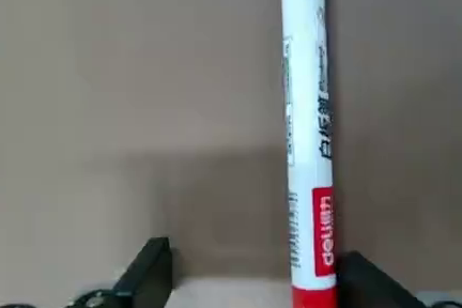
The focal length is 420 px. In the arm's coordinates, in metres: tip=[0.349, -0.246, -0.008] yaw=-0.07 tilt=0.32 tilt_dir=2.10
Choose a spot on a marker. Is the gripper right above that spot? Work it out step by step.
Marker: at (305, 50)
Going straight down, the gripper lands at: (258, 255)
Error right in the picture ~ 0.021 m
Error up in the picture ~ 0.072 m
Picture right, in the arm's axes = (cos(yaw), sin(yaw)) = (cos(-0.07), sin(-0.07)) = (0.998, -0.070)
Picture up, in the arm's axes = (-sin(yaw), cos(yaw)) = (0.070, 0.998)
Move = error right * picture right + error up * picture up = 0.021 * (0.998, -0.070) + 0.072 * (0.070, 0.998) = (0.026, 0.070) m
Goal = tip + move = (0.349, -0.246) + (0.026, 0.070) = (0.375, -0.176) m
Distance to move = sqrt(0.026**2 + 0.070**2) = 0.075 m
Lined up (within 0.02 m)? 0.075 >= 0.02, so no
